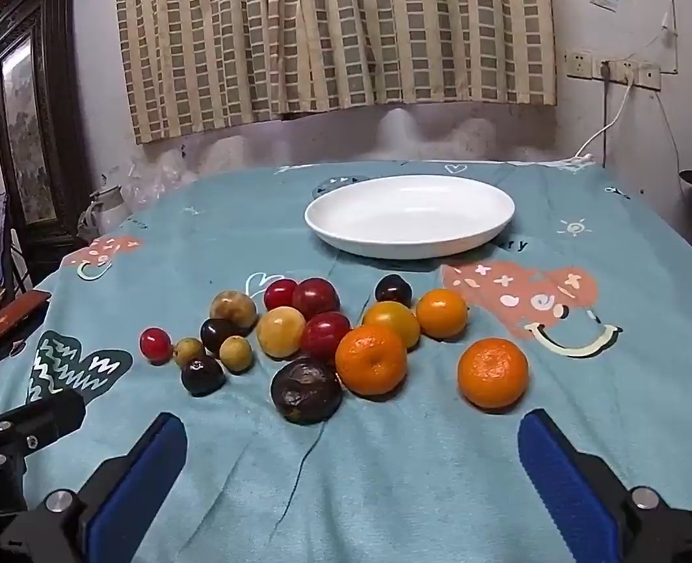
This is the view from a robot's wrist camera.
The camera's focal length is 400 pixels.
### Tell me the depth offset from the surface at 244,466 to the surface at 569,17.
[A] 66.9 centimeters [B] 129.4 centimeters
[A]

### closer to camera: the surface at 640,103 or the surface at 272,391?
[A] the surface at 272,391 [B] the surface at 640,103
[A]

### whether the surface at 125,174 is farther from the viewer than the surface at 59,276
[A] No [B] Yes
[B]

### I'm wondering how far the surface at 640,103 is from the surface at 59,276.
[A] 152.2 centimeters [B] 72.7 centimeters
[A]

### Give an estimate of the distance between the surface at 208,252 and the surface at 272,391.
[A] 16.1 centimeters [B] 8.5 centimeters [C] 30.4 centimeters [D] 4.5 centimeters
[C]

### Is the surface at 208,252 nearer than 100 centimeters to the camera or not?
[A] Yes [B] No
[A]

